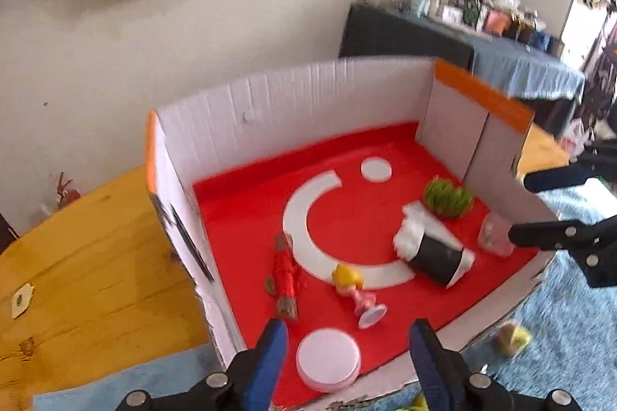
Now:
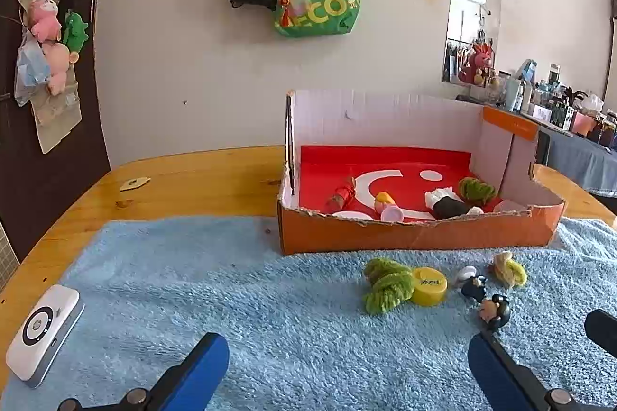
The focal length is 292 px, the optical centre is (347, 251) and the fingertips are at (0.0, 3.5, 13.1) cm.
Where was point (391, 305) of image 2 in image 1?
out of view
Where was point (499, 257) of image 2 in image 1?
[505, 332]
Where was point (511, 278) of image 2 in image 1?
[516, 350]
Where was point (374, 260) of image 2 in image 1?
out of view
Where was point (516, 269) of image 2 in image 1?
[522, 339]
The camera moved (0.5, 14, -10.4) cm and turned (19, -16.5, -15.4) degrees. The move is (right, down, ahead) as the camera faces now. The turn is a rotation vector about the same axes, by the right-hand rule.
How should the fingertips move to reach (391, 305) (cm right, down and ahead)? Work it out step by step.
Same point in image 1: out of view, so can't triangulate
Depth ≈ 18.6 cm
Right of the camera = (x - centre x) * depth / focal length = (391 - 347) * 18.6 / 292 = 2.8 cm
Down from the camera = (y - centre y) * depth / focal length = (305 - 251) * 18.6 / 292 = 3.4 cm
Offset = (right, down, depth) - fingertips = (2.8, 3.4, 18.6) - (0.0, 3.5, 13.1) = (2.8, -0.1, 5.5) cm
Between the fingers? no
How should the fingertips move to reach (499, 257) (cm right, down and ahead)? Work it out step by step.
Same point in image 1: (505, 332)
Lens distortion: too large to triangulate
Depth ≈ 21.6 cm
Right of the camera ≈ 12.4 cm
Down from the camera ≈ 0.5 cm
Offset = (right, down, depth) - fingertips = (12.4, 0.5, 21.6) - (0.0, 3.5, 13.1) = (12.4, -3.0, 8.5) cm
Between the fingers? no
